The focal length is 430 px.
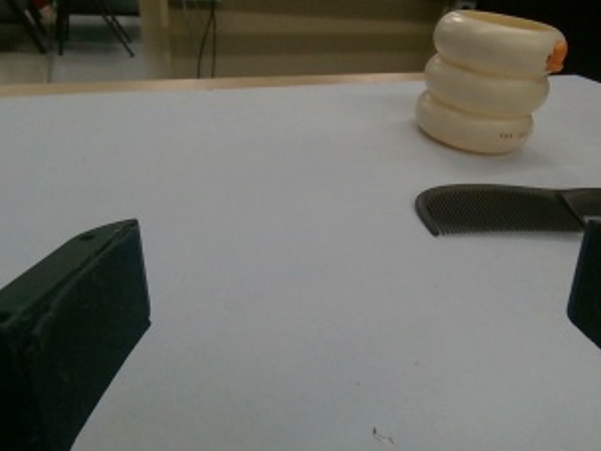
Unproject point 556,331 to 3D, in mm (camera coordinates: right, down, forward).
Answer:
(120, 50, 197)

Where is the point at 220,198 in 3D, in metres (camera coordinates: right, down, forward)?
(-0.048, -0.016, 0.262)

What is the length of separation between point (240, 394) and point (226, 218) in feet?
0.374

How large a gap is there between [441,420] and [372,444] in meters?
0.029

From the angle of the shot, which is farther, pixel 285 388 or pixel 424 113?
pixel 424 113

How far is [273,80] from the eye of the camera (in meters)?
0.541

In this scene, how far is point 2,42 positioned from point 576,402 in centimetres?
363.3

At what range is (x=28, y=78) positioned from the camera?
2.367 m

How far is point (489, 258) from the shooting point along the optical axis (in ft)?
0.786

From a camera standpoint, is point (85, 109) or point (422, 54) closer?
point (85, 109)

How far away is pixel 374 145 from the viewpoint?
35.5 cm

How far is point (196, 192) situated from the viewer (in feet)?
0.870

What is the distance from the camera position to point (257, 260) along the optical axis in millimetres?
218

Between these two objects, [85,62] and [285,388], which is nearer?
[285,388]

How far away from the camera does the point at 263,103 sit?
410 mm

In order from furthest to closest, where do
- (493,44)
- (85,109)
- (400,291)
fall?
(85,109), (493,44), (400,291)

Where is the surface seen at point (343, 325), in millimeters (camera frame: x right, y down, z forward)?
(19, 44, 187)

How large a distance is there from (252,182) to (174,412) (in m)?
0.164

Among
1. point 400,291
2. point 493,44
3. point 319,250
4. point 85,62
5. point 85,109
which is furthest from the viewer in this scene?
point 85,62

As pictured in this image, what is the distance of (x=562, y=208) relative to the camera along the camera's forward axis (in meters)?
0.278

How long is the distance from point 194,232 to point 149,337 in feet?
0.239

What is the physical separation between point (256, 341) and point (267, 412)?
32mm

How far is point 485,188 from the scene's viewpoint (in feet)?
0.951
